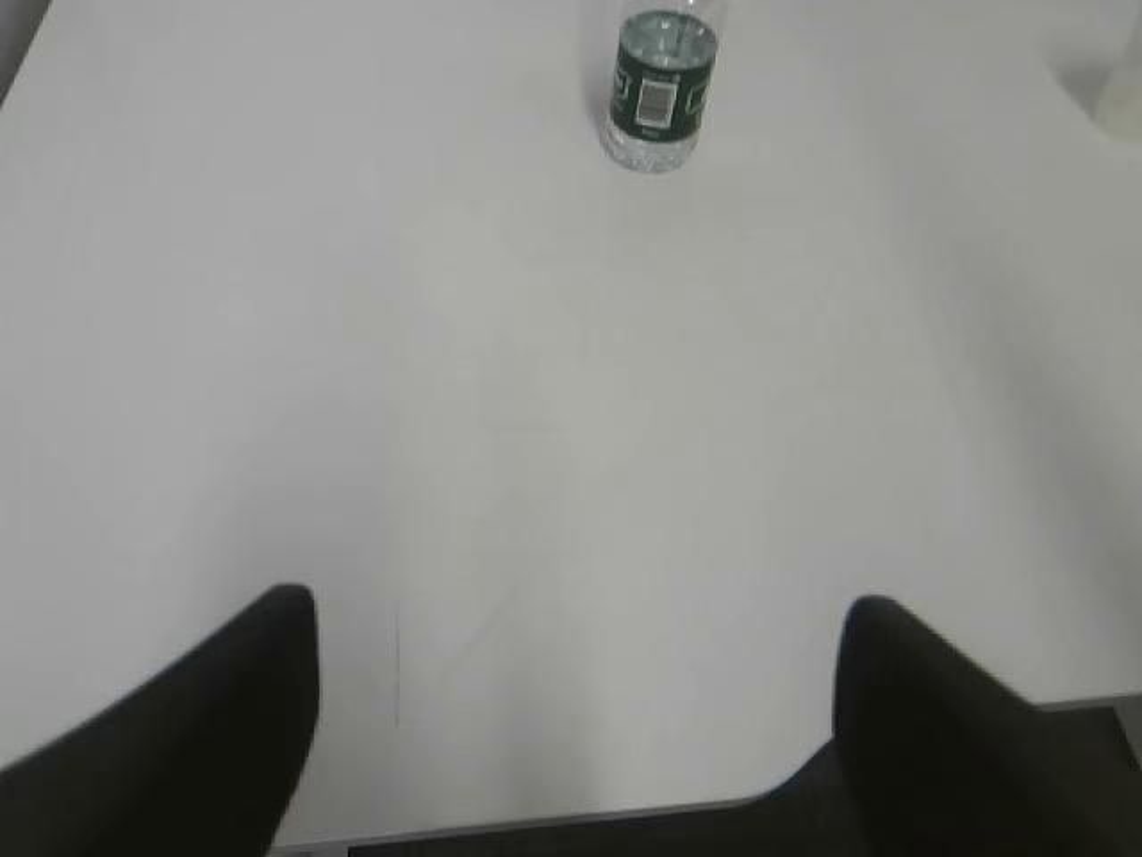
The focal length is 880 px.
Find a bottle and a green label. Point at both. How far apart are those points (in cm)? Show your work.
Bottle: pixel (668, 36), depth ~ 49.8 cm
Green label: pixel (655, 102), depth ~ 52.1 cm
Offset across the image ~ 3.0 cm
Depth offset = 52.1 - 49.8 = 2.3 cm
Total distance = sqrt(offset across the image**2 + depth offset**2) = sqrt(3.0**2 + 2.3**2) = 3.8 cm
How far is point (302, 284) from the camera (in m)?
0.481
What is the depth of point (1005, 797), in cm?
7.8
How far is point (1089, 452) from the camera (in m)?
0.442
